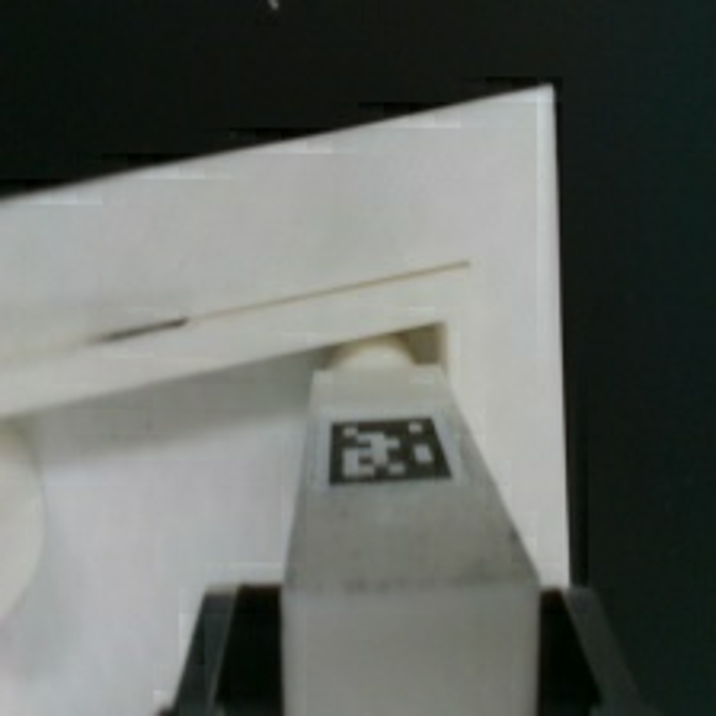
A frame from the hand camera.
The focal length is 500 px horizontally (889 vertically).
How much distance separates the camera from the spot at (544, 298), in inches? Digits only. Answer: 4.7
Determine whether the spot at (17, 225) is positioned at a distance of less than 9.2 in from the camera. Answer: yes
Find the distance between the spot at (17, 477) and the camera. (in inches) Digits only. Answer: 5.7
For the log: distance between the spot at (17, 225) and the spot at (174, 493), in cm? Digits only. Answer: 5.8
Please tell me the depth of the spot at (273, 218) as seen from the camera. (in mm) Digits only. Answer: 118
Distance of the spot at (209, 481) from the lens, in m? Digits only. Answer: 0.152
